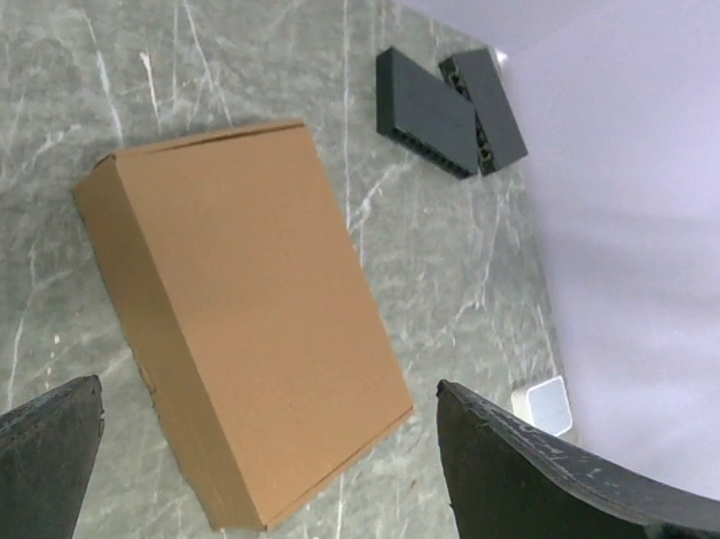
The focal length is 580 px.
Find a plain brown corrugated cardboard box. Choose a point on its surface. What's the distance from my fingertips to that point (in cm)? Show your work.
Where the fingertips would meet: pixel (266, 391), depth ≈ 14.9 cm
Plain brown corrugated cardboard box: pixel (238, 286), depth ≈ 39.8 cm
Ahead = object depth − fingertip depth = 39.8 − 14.9 = 24.9 cm
Right of the fingertips ≈ -2.9 cm
Down from the fingertips ≈ -4.2 cm
Distance = √(ahead² + right² + down²) = √(24.9² + (-2.9)² + (-4.2)²) = 25.4 cm
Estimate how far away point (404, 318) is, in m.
0.607
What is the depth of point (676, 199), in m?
0.749
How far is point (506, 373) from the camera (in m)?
0.717
